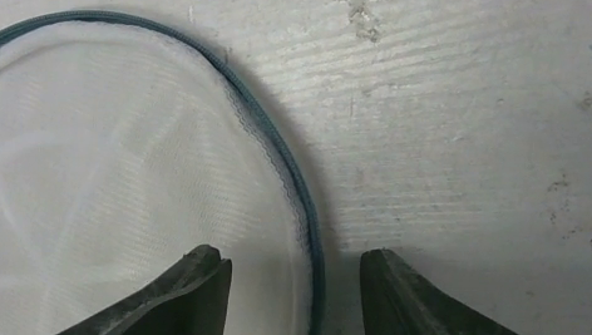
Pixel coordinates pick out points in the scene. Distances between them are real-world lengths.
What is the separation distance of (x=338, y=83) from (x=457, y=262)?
0.06 meters

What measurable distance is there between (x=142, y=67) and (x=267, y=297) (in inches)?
3.16

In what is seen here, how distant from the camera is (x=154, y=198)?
17.3 cm

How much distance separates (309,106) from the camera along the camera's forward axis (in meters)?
0.15

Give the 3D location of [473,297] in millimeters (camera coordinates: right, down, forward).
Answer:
(47, 35, 143)

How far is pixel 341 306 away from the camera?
0.509 feet

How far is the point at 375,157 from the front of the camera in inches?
5.83

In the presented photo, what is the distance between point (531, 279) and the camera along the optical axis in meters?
0.14

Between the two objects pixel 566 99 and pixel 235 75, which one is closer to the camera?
pixel 566 99

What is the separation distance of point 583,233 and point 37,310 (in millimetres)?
177

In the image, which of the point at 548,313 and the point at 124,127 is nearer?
the point at 548,313

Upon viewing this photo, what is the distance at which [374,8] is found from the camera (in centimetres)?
14.5

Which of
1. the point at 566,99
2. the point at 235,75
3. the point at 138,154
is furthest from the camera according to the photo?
the point at 138,154

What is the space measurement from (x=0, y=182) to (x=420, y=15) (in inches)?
5.99

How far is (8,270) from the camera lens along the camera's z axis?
0.19 m

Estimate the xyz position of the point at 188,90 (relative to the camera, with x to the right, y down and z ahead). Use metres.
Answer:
(-0.032, -0.023, 0.165)

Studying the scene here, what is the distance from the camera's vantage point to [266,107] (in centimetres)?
15.8

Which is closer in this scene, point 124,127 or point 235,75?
point 235,75

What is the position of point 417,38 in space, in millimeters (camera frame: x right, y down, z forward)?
(31, -33, 142)

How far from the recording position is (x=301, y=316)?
159 mm

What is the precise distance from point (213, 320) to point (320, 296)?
0.04 meters

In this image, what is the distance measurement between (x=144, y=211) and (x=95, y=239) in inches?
0.87

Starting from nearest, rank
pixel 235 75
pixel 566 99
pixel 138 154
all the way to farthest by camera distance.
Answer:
pixel 566 99 → pixel 235 75 → pixel 138 154
